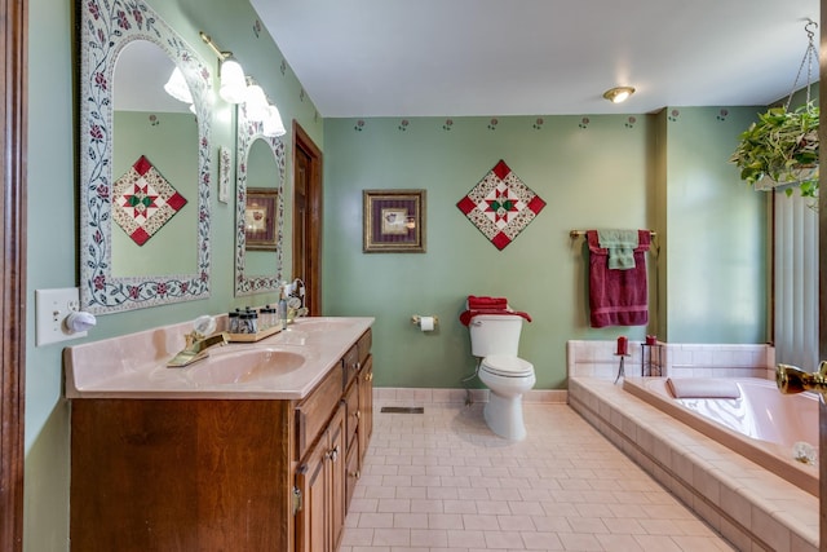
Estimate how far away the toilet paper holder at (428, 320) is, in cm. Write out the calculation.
Opposite edges: (411, 320), (438, 322)
True size ≈ 22.2 cm
Size in the image = √((438 − 411)² + (322 − 320)²) = 27 px
Focal length ≈ 350 px
Distance = focal length × true size ÷ size in the image = 350 × 22.2 ÷ 27 = 287.8 cm
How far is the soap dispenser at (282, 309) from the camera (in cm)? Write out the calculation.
Opposite edges: (282, 284), (282, 329)
True size ≈ 23.5 cm
Size in the image = 329 − 284 = 45 px
Distance = focal length × true size ÷ size in the image = 350 × 23.5 ÷ 45 = 182.8 cm
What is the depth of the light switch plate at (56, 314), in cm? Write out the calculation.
Opposite edges: (60, 288), (60, 342)
True size ≈ 12.1 cm
Size in the image = 342 − 288 = 54 px
Distance = focal length × true size ÷ size in the image = 350 × 12.1 ÷ 54 = 78.4 cm
